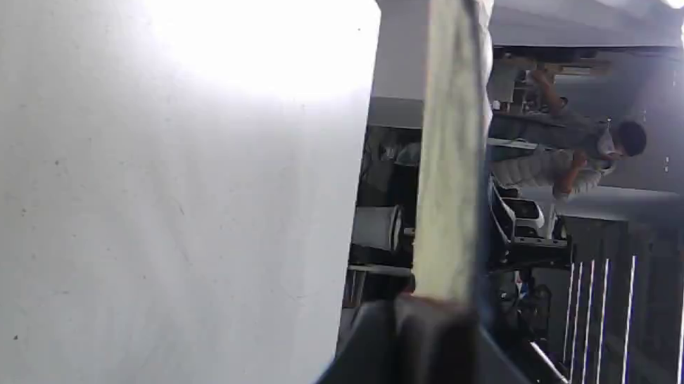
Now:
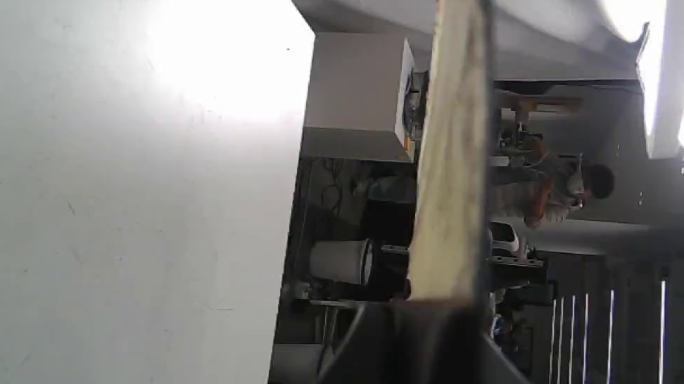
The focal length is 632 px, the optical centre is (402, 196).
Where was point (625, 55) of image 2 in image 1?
[669, 22]
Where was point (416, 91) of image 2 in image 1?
hidden
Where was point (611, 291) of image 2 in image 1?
[632, 257]
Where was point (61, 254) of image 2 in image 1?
[174, 260]
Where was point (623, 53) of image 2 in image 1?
[667, 19]
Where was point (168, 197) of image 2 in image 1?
[260, 192]
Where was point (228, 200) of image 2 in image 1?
[307, 189]
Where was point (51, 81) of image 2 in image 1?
[167, 84]
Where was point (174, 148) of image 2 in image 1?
[265, 141]
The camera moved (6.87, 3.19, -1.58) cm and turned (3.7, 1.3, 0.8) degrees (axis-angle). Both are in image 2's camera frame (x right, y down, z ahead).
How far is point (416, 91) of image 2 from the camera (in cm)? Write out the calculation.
Same point in image 1: hidden, so can't triangulate
Depth ≈ 254.3 cm
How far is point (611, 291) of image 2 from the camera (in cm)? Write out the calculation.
Same point in image 1: (632, 257)
Lens distortion: small
Corrected for the turn = (632, 257) rotated by (-3.7, -1.3, -0.8) degrees = (619, 295)
Shift in x = 619 − 611 = 8 px, too small to triangulate
Depth ≈ 571.6 cm
